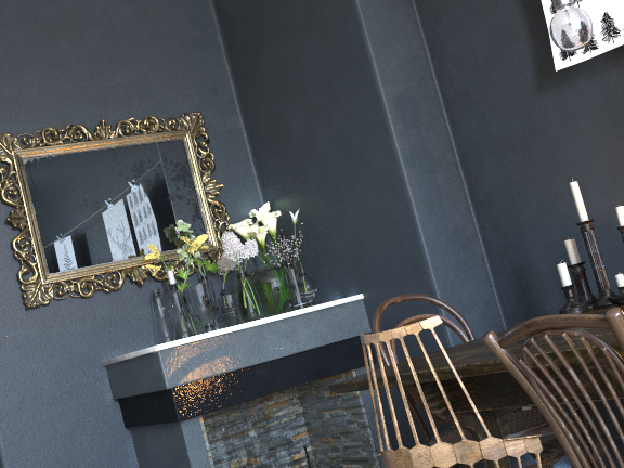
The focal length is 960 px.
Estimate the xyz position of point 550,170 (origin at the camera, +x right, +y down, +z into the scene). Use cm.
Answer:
(89, -24, 359)

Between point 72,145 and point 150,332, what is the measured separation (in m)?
0.90

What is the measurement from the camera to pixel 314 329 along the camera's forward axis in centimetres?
404

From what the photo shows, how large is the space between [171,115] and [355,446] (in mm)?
1770

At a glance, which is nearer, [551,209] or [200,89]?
[551,209]

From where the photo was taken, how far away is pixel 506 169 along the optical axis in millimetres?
3773

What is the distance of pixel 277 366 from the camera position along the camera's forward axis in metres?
3.93

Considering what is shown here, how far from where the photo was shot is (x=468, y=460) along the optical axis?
7.16 feet

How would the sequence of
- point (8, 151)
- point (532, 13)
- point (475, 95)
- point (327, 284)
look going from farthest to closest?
point (327, 284) → point (8, 151) → point (475, 95) → point (532, 13)

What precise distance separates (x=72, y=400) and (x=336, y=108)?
1673mm

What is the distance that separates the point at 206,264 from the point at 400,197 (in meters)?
1.04

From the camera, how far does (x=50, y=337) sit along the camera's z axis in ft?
13.3

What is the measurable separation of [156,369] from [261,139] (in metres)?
1.43

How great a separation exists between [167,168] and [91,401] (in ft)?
3.70

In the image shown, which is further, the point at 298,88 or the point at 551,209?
the point at 298,88

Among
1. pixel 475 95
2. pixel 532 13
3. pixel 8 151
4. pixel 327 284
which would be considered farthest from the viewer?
pixel 327 284

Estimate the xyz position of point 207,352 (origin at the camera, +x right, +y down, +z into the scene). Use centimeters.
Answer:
(-41, 46, 376)

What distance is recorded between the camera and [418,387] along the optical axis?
222 centimetres

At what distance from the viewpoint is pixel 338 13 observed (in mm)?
3999

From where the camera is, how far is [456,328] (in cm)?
332

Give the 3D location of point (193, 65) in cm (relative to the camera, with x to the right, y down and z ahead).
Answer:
(-58, -83, 471)

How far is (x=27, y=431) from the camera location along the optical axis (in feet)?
12.9

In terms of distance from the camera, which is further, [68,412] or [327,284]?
[327,284]
